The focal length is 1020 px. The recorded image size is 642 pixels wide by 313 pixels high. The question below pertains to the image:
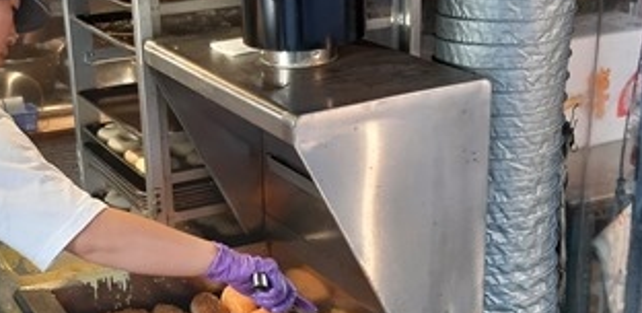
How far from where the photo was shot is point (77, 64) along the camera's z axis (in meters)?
2.63

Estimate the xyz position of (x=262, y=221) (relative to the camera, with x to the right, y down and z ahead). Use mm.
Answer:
(-133, 147, 2306)

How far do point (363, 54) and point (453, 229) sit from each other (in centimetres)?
38

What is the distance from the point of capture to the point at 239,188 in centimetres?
226

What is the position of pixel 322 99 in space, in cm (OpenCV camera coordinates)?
(0, -9, 161)

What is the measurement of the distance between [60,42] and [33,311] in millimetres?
2101

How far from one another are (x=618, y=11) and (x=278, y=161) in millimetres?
825

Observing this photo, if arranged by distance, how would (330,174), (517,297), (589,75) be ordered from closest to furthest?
(330,174) → (517,297) → (589,75)

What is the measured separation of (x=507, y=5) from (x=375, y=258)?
49 centimetres

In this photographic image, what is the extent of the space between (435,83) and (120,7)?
0.96 meters

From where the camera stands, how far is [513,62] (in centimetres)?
177

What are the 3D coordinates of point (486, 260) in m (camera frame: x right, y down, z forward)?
(0.30, 0.19, 1.85)

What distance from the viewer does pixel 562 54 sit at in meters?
1.83

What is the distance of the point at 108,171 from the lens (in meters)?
2.51

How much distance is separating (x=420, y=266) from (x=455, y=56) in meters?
0.39

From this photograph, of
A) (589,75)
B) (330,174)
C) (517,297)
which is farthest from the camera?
(589,75)

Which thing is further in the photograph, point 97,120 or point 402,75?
point 97,120

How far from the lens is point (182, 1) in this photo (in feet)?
6.88

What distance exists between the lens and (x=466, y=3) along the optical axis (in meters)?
1.81

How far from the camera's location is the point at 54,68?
385 centimetres

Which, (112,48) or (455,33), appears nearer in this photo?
(455,33)

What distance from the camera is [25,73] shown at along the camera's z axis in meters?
3.80

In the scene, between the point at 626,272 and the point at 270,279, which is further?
the point at 626,272
